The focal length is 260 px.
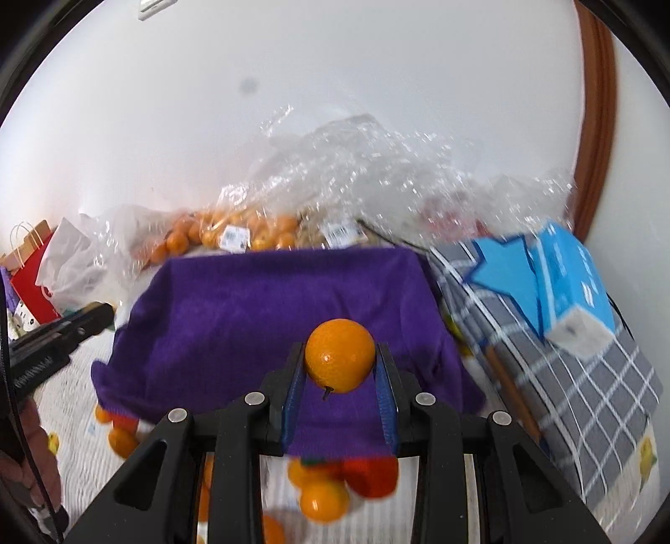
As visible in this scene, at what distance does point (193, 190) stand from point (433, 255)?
1.398 feet

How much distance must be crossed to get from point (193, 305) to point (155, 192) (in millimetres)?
316

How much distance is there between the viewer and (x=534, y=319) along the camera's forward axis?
0.687ft

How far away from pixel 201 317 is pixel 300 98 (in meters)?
0.34

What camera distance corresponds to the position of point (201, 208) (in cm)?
41.1

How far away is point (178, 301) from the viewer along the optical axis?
284mm

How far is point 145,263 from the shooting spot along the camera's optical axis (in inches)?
12.17

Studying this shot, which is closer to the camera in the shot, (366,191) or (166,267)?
(166,267)

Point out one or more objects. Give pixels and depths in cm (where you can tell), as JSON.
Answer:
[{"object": "grey checked fabric", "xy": [586, 398]}, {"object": "blue tissue pack", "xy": [574, 285]}, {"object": "red fruit", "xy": [373, 477], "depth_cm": 15.1}]

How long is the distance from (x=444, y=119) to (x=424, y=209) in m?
0.16

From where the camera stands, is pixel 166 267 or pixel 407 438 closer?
pixel 407 438

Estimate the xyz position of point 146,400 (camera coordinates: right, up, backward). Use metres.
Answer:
(-0.194, -0.116, -0.185)

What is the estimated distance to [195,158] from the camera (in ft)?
1.20

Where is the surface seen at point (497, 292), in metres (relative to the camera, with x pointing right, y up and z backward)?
(0.157, -0.007, -0.223)

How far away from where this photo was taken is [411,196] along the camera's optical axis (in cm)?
35.6

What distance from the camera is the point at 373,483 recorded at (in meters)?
0.15

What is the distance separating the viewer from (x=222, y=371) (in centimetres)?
21.7

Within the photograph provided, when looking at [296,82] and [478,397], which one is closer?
[478,397]
